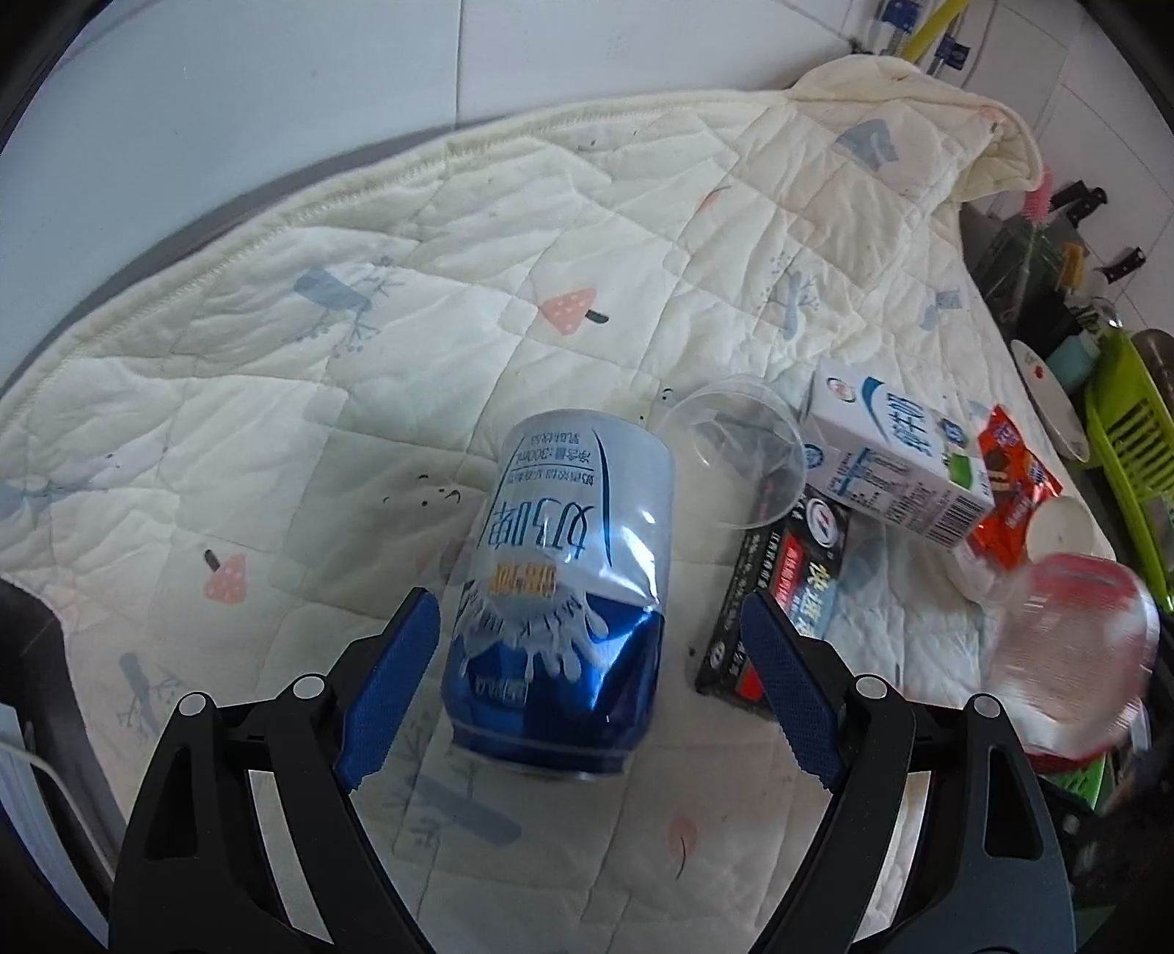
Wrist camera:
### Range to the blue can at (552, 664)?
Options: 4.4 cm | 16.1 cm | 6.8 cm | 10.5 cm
10.5 cm

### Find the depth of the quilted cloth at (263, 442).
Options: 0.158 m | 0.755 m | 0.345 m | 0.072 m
0.158 m

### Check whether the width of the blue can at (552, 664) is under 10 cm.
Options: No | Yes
Yes

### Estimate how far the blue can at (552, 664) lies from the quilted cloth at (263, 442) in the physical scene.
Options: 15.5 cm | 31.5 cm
15.5 cm

